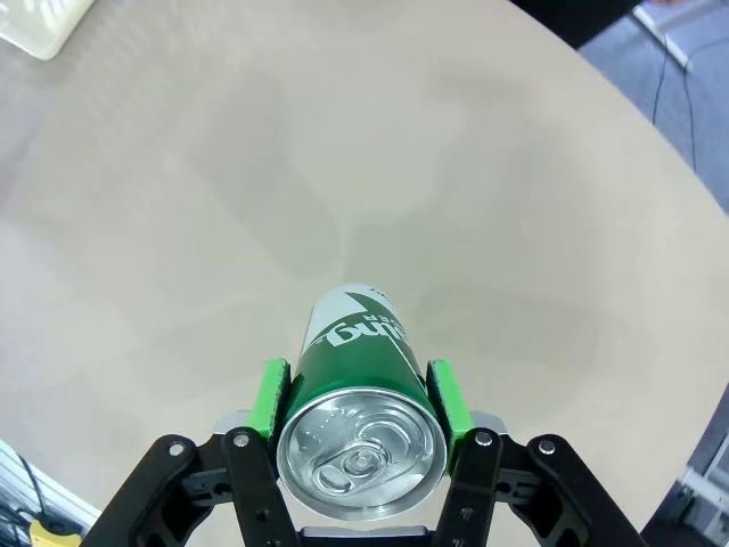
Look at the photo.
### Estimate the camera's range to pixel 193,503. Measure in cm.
around 9.1 centimetres

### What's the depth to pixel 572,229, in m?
around 0.309 metres

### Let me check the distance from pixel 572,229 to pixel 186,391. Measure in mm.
around 333 millimetres

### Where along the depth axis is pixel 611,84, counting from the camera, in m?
around 0.304 metres

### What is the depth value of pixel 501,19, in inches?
around 11.4 inches

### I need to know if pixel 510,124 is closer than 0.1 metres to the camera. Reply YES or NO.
NO

